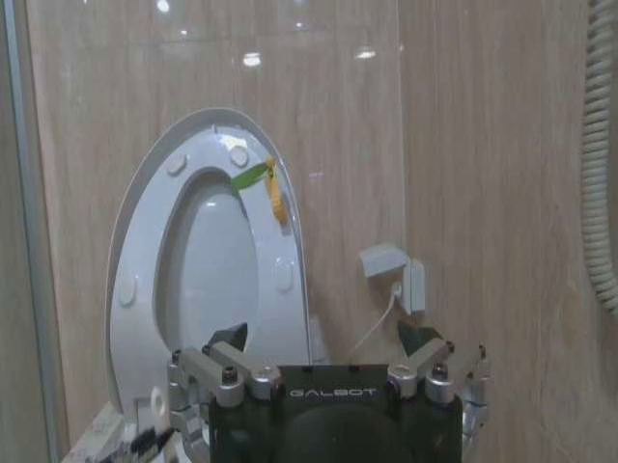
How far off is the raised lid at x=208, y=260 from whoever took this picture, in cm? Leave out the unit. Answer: 64.2
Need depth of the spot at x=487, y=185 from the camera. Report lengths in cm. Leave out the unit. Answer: 48.6
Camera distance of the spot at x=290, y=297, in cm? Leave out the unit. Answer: 56.4
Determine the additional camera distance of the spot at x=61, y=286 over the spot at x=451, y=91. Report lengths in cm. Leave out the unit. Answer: 32.1
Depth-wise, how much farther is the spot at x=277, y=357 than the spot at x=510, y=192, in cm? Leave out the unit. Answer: 13.2
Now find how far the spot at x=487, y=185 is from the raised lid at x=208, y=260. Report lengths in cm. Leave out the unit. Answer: 52.0
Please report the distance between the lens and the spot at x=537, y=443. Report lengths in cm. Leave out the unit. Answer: 39.8
